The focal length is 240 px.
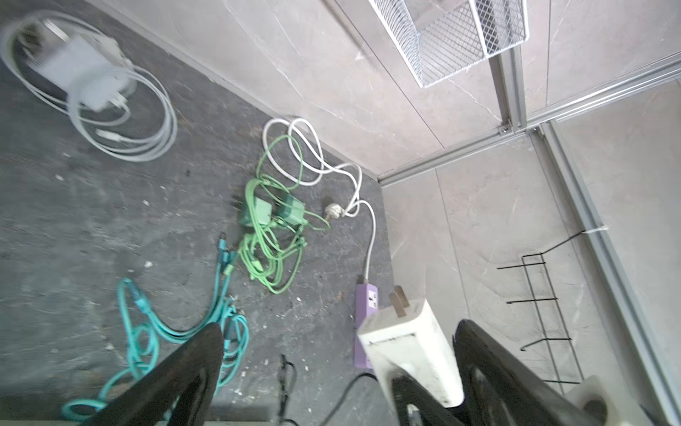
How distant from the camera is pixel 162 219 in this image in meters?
0.298

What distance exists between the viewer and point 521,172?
0.635 meters

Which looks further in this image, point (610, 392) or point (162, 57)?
point (162, 57)

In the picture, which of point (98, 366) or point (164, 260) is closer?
point (98, 366)

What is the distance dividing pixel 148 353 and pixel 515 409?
332mm

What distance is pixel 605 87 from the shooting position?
0.545 metres

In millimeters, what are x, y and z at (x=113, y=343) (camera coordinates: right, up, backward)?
(-228, -133, -239)

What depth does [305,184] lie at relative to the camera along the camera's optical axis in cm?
52.1

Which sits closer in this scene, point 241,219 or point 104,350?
point 104,350

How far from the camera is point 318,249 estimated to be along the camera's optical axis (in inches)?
19.95

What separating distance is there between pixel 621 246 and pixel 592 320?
15.7 centimetres

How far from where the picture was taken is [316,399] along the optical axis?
40.5cm

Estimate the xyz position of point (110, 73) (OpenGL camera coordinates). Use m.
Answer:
(-0.246, 0.127, -0.253)

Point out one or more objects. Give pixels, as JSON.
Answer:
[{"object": "teal cable", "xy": [147, 332]}]

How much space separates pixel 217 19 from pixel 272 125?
17.9 cm

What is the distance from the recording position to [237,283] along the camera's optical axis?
0.352m

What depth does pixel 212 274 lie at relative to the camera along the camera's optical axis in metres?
0.328

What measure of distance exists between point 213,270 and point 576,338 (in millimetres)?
730
